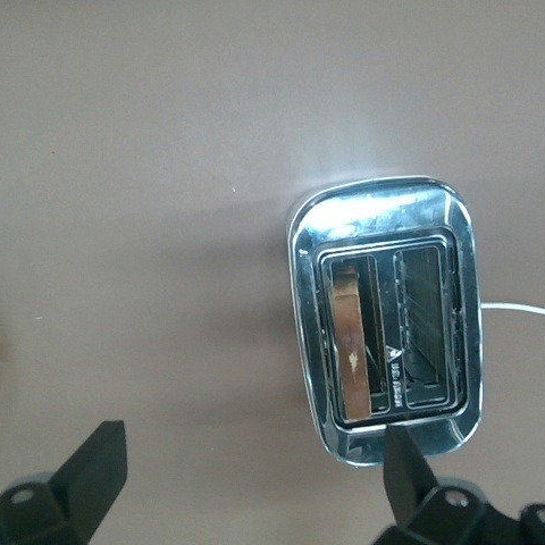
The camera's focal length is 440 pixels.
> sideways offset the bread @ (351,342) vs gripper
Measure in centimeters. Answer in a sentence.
The arm's lateral step to align the jaws with the bread @ (351,342) is 5.8 centimeters to the right.
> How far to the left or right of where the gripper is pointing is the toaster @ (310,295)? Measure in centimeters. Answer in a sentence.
To be in line with the toaster @ (310,295), the fingertips should slide 3.0 centimeters to the right.
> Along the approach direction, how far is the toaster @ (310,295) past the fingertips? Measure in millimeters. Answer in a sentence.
Along where the gripper points, the separation between its tips and the toaster @ (310,295) is 205 millimeters.
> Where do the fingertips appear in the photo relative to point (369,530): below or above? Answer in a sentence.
In the photo, the fingertips are above point (369,530).
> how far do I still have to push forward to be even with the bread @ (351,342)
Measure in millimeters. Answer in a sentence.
Along where the gripper points, the separation between its tips and the bread @ (351,342) is 156 millimeters.
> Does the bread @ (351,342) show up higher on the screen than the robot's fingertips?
Yes.
